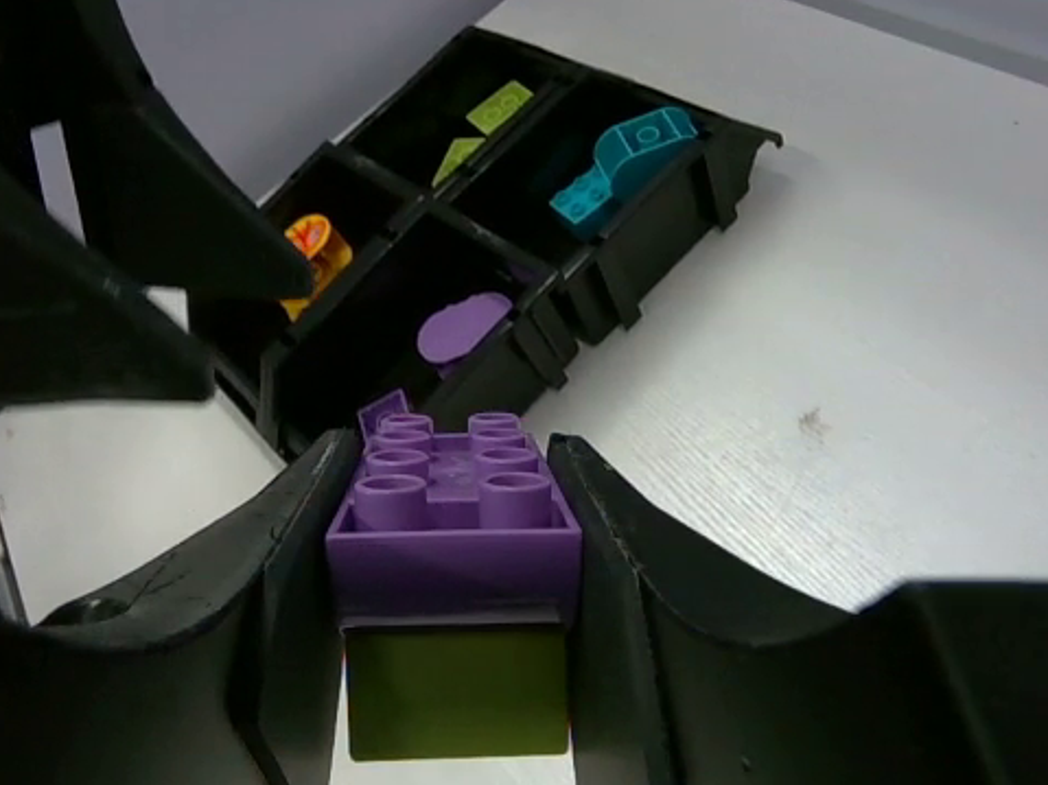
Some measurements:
**How far away does the purple brick at (456, 514) sit from the point where this was shot?
1. 113 mm 2. 195 mm 3. 66 mm**
1

**What is the length of the yellow-green brick at (456, 692) at its widest or tallest, whichever is longer?
1. 28 mm 2. 16 mm**
1

**Report the point-to-point distance between the purple brick at (456, 514) and the black tray at (635, 259).
1. 404 mm 2. 198 mm**
1

**From where this photo was taken, how far away is the yellow-green brick at (456, 692)?
1. 57 mm 2. 112 mm**
2

**What distance is the black tray from the camera at?
1. 249 mm 2. 1985 mm 3. 993 mm 4. 497 mm**
4

